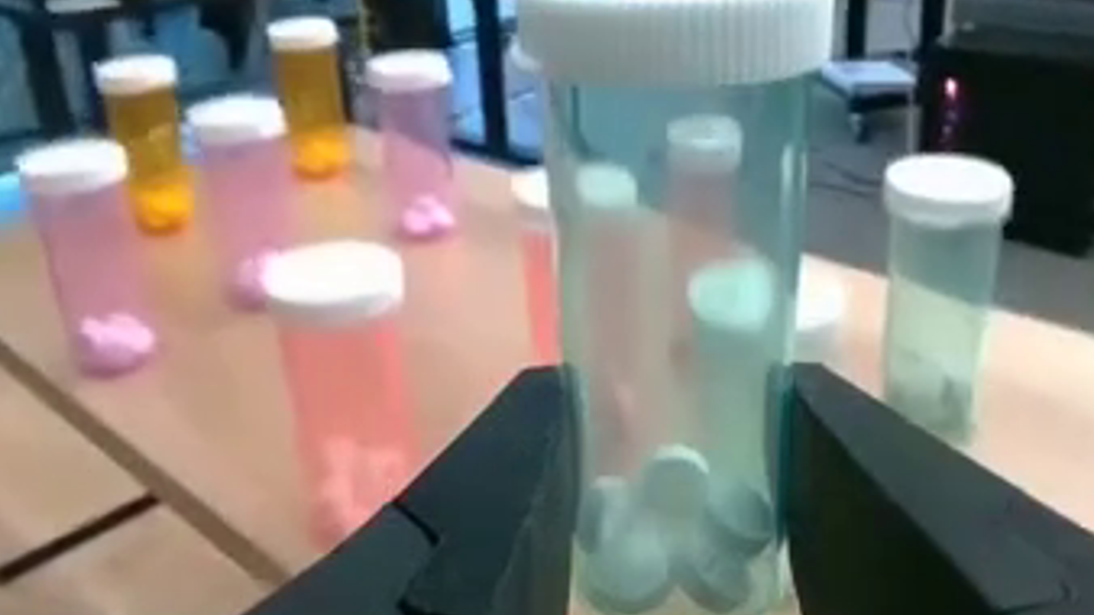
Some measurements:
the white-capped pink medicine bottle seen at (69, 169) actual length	7 cm.
